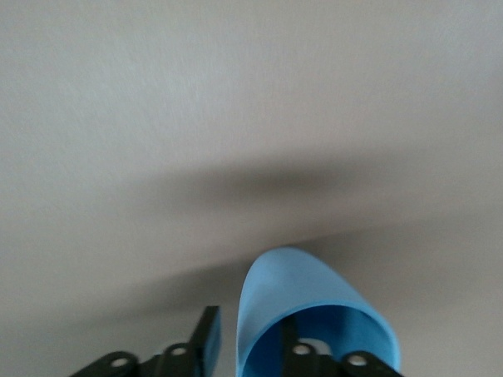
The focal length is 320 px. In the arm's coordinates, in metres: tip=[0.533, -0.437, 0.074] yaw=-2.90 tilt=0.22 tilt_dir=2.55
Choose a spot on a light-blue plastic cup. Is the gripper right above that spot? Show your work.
Light-blue plastic cup: at (288, 282)
Where the gripper would land: (248, 325)
Gap right in the picture: about 0.025 m
Gap up in the picture: about 0.011 m
Picture right, in the arm's axes = (cos(yaw), sin(yaw)) = (cos(-2.90), sin(-2.90)) = (-0.971, -0.239)
Picture up, in the arm's axes = (-sin(yaw), cos(yaw)) = (0.239, -0.971)
Move = gap right * picture right + gap up * picture up = 0.025 * (-0.971, -0.239) + 0.011 * (0.239, -0.971) = (-0.022, -0.017) m
Goal = tip + move = (0.533, -0.437) + (-0.022, -0.017) = (0.511, -0.454) m
Length of the move = sqrt((-0.022)^2 + (-0.017)^2) = 0.028 m
Lined up (within 0.02 m)? 0.028 >= 0.02, so no
